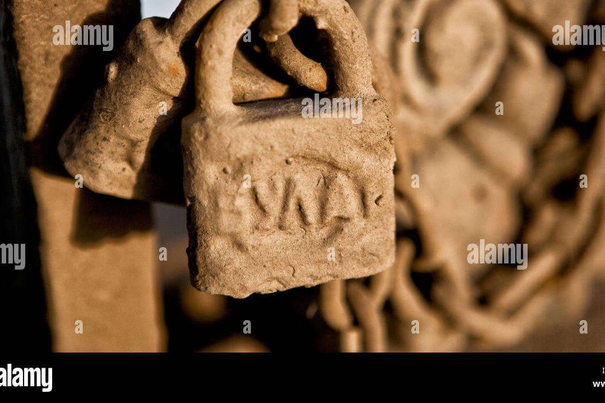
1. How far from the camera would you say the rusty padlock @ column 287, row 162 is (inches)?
Approx. 5.7 in
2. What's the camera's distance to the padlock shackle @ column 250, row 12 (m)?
Approx. 0.136 m
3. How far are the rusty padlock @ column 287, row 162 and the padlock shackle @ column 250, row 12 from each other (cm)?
Approx. 3.0 cm
